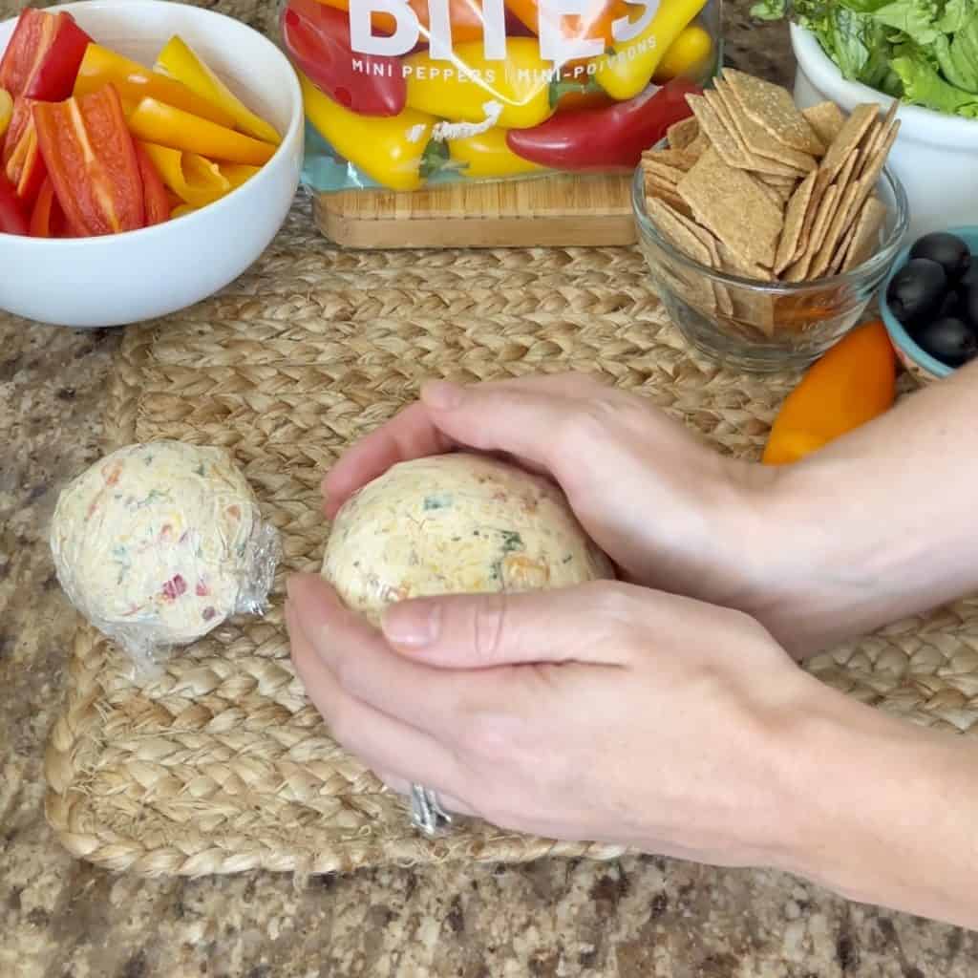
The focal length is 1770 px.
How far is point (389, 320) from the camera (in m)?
0.753
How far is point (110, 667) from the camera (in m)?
0.635
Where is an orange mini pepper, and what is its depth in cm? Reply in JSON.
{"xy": [836, 395], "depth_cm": 69.2}
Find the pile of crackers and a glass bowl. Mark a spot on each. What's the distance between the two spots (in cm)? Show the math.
Pile of crackers: pixel (769, 184), depth ≈ 69.4 cm
Glass bowl: pixel (765, 304), depth ≈ 68.5 cm
Gap across the image ≈ 4.8 cm
Depth gap = 69.4 − 68.5 = 0.9 cm
Total distance = √(gap across the image² + depth gap²) = √(4.8² + 0.9²) = 4.9 cm
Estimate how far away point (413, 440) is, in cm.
63.9
